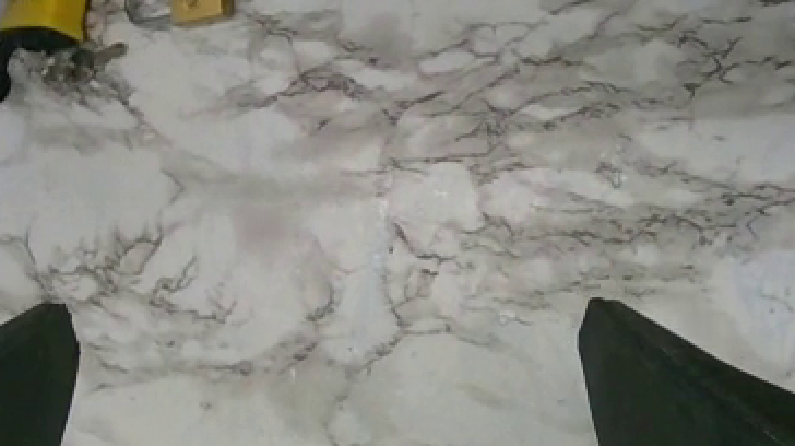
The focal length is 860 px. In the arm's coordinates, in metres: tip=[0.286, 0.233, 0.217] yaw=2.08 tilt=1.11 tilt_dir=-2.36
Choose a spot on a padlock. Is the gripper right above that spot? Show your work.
Padlock: pixel (46, 3)
Spot straight below the gripper: (599, 337)
Gap right in the picture ≈ -0.265 m
Gap up in the picture ≈ 0.175 m
Picture right, in the arm's axes = (cos(yaw), sin(yaw)) = (cos(2.08), sin(2.08)) = (-0.487, 0.873)
Picture up, in the arm's axes = (-sin(yaw), cos(yaw)) = (-0.873, -0.487)
Move = gap right × picture right + gap up × picture up = -0.265 × (-0.487, 0.873) + 0.175 × (-0.873, -0.487) = (-0.024, -0.317) m
Goal = tip + move = (0.286, 0.233) + (-0.024, -0.317) = (0.262, -0.084) m
Length of the move = √((-0.024)² + (-0.317)²) = 0.318 m
Lined up (within 0.02 m)? 0.318 ≥ 0.02, so no
